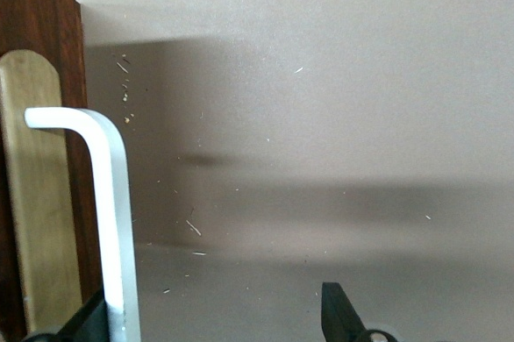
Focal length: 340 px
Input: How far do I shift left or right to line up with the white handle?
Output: Should be 41 millimeters to the left.
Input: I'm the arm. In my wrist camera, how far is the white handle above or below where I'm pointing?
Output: 78 millimeters up in the wrist view.
